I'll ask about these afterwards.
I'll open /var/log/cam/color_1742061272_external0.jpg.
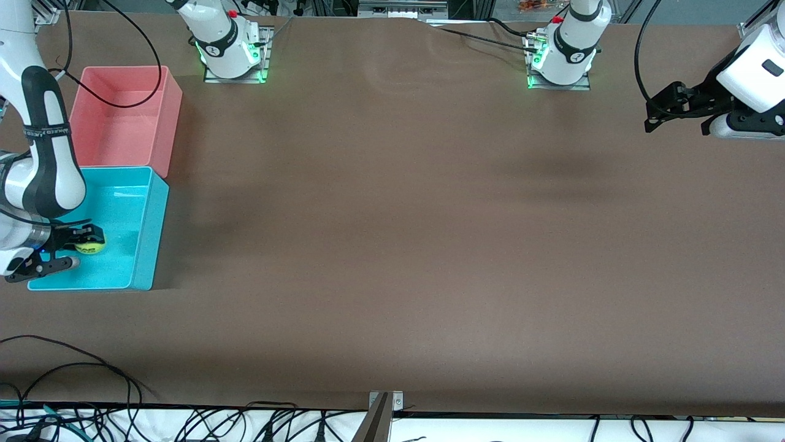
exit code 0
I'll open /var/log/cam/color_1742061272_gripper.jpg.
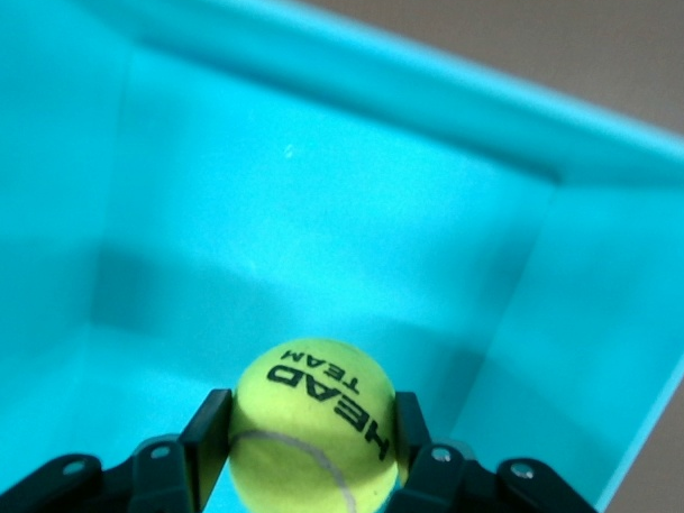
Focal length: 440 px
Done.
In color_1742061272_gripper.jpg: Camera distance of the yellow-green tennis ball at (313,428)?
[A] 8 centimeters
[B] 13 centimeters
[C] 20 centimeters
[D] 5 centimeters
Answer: B
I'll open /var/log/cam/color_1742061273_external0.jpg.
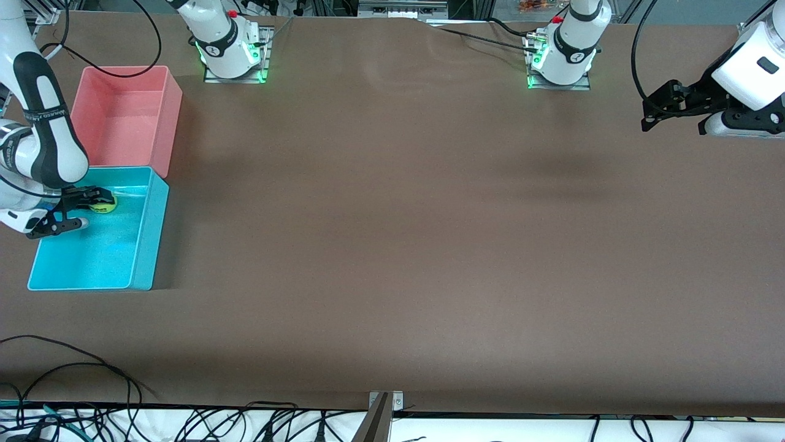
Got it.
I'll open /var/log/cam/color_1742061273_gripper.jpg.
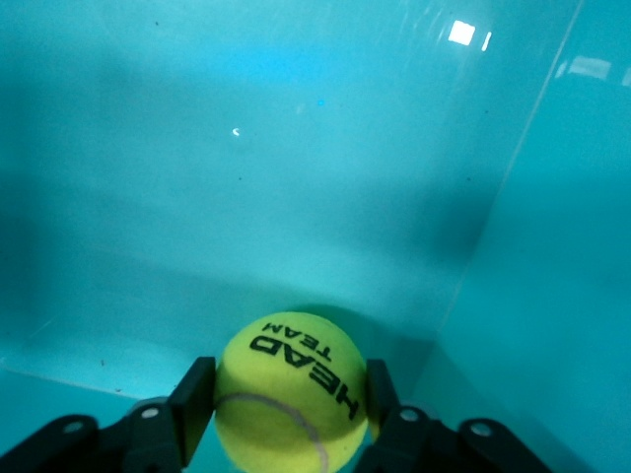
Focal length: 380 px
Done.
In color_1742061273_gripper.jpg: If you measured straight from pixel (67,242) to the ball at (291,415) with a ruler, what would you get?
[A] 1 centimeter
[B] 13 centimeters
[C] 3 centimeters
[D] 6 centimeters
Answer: B
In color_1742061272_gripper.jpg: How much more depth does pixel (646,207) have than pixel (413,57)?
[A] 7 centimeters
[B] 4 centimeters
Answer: B
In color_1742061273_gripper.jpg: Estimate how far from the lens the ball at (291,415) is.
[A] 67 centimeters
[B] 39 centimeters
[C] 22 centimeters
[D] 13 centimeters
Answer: D
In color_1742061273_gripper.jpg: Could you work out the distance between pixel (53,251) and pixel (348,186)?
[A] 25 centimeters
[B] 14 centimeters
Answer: B
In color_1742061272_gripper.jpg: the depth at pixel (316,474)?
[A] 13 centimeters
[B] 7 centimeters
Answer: A
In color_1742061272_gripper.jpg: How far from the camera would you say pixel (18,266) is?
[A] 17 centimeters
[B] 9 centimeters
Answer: A
